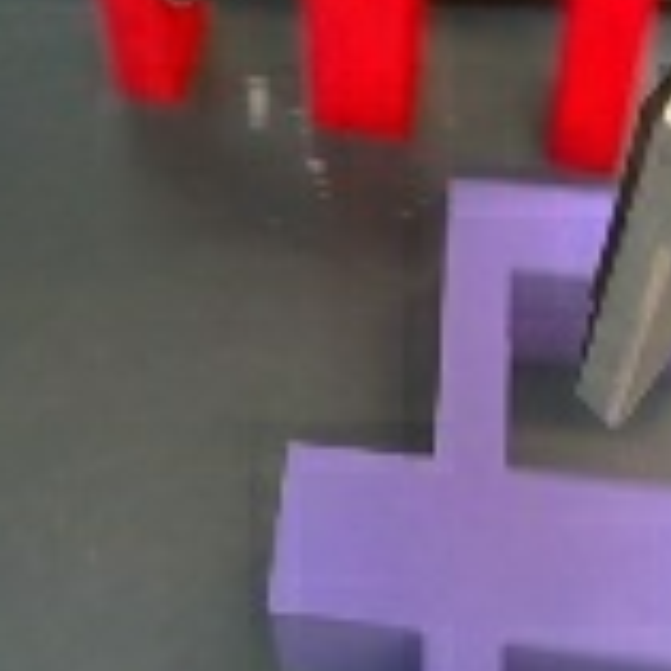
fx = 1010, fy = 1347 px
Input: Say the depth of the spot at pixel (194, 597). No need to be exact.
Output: 24 centimetres
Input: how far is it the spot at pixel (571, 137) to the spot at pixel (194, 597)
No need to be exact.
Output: 15 centimetres
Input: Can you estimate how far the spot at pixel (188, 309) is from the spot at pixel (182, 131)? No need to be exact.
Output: 5 centimetres
